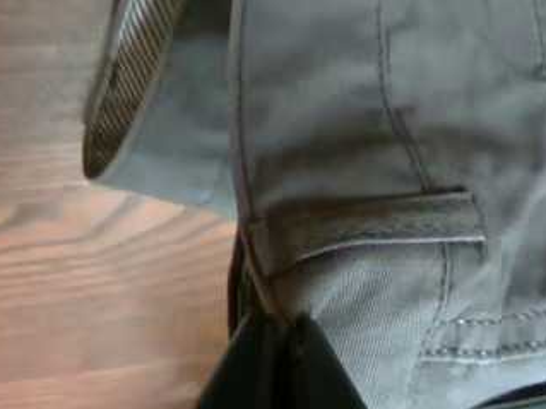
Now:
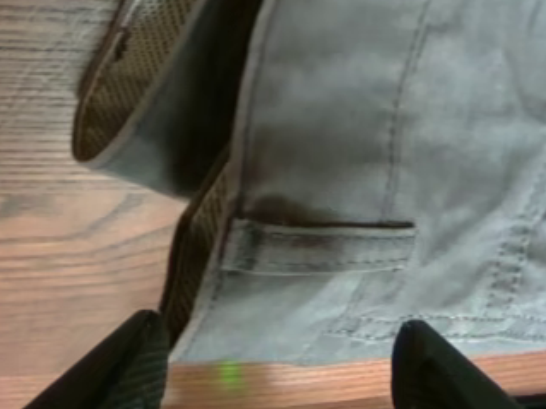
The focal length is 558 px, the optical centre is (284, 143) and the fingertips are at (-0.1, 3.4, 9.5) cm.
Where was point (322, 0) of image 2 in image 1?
[282, 21]
